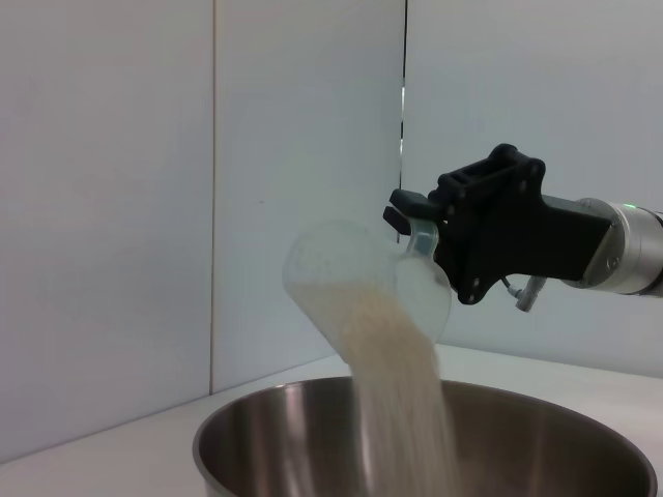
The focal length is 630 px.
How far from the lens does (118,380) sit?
1.873ft

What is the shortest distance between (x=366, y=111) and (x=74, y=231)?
1.567ft

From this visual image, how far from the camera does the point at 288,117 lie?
0.740 meters

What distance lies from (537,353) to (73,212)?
631 mm

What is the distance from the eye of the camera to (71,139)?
1.694 ft

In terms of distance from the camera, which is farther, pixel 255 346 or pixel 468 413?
pixel 255 346

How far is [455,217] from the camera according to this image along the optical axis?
0.375 m

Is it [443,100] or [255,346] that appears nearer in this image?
[255,346]

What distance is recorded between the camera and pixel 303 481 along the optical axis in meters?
0.381

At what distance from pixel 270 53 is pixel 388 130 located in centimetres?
27.9

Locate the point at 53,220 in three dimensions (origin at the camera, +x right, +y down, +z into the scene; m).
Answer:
(-0.216, -0.025, 0.508)

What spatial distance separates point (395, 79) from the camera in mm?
941

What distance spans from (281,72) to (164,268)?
272 millimetres

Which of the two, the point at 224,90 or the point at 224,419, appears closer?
the point at 224,419

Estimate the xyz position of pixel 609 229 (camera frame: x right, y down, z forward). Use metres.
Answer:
(0.176, -0.014, 0.394)

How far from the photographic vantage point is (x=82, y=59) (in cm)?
51.9

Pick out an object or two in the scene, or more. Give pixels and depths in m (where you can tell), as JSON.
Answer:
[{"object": "rice", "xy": [399, 399]}, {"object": "tilted grain cup", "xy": [343, 272]}, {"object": "bowl", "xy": [243, 439], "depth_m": 0.360}]

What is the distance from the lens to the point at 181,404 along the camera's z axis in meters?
0.636
